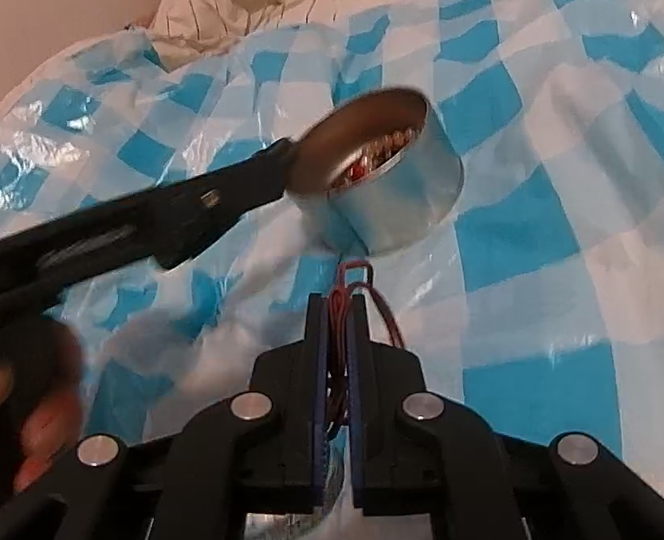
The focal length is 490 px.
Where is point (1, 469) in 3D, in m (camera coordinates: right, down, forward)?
(-0.116, 0.077, 0.137)

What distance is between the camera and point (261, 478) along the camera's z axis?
0.07 meters

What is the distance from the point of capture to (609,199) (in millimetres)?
194

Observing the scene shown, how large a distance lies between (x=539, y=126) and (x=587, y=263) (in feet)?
0.28

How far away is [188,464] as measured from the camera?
2.80 inches

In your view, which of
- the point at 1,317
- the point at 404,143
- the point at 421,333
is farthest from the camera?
the point at 404,143

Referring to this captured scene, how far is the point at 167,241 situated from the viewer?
0.504ft

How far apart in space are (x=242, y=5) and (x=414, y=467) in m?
0.87

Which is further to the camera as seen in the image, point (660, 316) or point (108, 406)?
point (108, 406)

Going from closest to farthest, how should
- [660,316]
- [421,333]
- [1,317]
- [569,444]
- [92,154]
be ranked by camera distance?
[569,444] < [1,317] < [660,316] < [421,333] < [92,154]

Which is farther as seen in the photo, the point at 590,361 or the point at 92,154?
the point at 92,154

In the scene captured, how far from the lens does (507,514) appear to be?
6.0 cm

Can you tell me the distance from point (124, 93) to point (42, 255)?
1.616ft

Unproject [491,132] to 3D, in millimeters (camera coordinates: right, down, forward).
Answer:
(97, -82, 280)

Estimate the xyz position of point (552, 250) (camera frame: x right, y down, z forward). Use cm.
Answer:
(9.9, -0.6, 20.6)

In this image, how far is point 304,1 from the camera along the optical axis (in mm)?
768

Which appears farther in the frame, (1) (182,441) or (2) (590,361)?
(2) (590,361)

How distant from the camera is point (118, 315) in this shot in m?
0.40

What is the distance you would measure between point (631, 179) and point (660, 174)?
0.61 inches

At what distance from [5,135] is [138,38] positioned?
9.55 inches

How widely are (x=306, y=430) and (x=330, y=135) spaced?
263 mm

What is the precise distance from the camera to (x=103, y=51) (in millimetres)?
560

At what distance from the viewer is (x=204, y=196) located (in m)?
0.17
